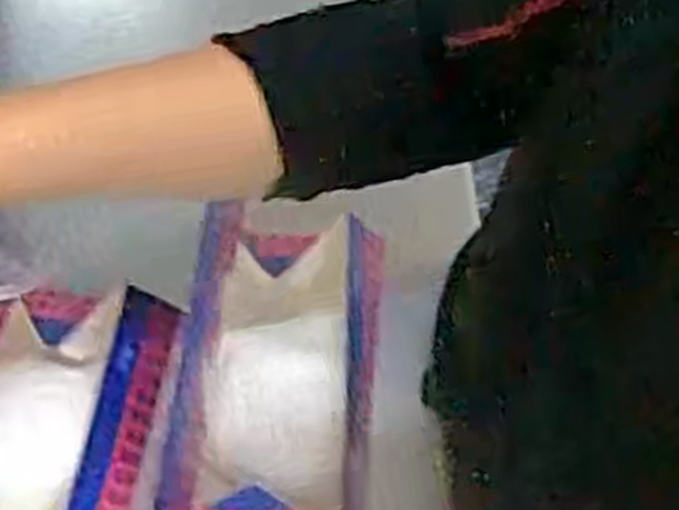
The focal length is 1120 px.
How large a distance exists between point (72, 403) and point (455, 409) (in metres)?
0.286

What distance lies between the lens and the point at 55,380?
64.7 centimetres

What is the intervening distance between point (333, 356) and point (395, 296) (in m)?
0.059

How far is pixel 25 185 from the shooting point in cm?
41.3

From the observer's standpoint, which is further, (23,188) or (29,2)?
(29,2)

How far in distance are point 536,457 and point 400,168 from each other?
0.442 feet

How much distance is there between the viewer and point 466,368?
17.25 inches

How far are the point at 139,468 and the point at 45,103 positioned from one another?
29.0 centimetres

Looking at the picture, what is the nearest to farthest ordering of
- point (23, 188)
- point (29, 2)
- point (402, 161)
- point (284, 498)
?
1. point (23, 188)
2. point (402, 161)
3. point (284, 498)
4. point (29, 2)

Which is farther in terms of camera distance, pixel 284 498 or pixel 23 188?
pixel 284 498

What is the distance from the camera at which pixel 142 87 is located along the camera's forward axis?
1.401ft

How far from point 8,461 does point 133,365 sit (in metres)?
0.079

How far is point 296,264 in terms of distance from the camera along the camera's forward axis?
2.123 feet

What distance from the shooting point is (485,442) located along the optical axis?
0.427 m

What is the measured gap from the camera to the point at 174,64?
1.445 feet

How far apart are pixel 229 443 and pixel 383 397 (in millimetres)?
92

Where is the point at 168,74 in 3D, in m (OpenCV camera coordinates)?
(-0.064, -0.069, 0.435)

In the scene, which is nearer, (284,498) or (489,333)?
(489,333)

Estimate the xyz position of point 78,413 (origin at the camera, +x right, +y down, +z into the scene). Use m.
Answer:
(-0.140, 0.085, 0.649)

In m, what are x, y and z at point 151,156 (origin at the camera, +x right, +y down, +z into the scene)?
(-0.068, -0.037, 0.428)

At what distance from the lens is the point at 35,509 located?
0.636 meters

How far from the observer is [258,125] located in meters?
0.438

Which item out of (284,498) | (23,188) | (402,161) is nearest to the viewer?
(23,188)
